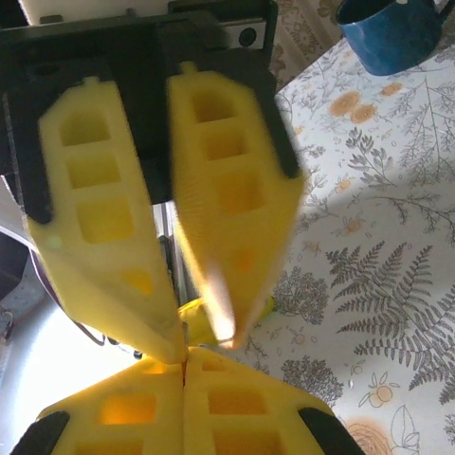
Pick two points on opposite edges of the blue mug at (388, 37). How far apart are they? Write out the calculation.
Physical span ≈ 10.0 cm
Edge pixels: (346, 37), (440, 37)
Span in pixels = 440 - 346 = 94 px
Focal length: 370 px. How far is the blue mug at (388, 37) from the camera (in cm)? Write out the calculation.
Distance from the camera = focal length * physical span / span in pixels = 370 * 10.0 / 94 = 39.4 cm
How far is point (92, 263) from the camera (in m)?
0.072
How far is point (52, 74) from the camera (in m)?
0.099
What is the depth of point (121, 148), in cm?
8.1
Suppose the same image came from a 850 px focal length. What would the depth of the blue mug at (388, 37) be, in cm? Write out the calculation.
Distance from the camera = focal length * physical span / span in pixels = 850 * 10.0 / 94 = 90.4 cm
